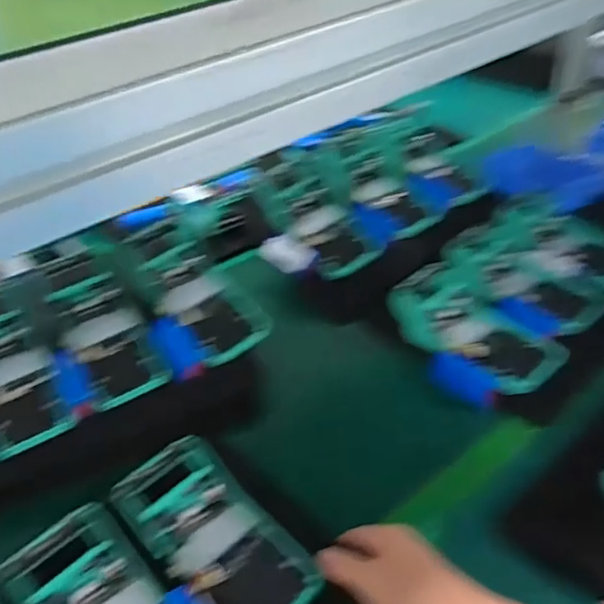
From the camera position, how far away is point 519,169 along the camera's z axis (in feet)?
2.820

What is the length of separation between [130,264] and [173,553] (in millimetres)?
314

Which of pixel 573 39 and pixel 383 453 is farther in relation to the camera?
pixel 573 39

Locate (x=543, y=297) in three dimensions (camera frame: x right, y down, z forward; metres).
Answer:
(0.283, -0.002, 0.655)

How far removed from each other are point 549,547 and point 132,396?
0.404 m

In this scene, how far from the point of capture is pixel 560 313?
636 millimetres

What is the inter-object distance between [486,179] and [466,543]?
0.579 metres

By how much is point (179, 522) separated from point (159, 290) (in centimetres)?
27.8

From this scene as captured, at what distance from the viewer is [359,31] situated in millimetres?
269

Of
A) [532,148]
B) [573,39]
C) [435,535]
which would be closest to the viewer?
[435,535]

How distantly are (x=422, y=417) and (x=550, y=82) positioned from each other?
0.917m

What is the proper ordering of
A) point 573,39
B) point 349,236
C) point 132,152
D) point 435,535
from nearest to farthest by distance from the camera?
point 132,152
point 435,535
point 349,236
point 573,39

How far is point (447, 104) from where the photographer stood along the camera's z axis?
1.129 m

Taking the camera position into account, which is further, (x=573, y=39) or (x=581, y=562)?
(x=573, y=39)

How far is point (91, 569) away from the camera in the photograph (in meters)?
0.402

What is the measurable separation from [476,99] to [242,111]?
1024 millimetres

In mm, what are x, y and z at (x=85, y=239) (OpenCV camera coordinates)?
(-344, -96, 884)

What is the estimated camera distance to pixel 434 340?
0.615m

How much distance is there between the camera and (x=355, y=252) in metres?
0.727

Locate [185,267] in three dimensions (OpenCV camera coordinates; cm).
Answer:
(-13.2, -3.7, 62.8)

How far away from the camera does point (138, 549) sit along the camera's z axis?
16.40 inches

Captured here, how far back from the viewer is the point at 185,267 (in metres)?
0.628
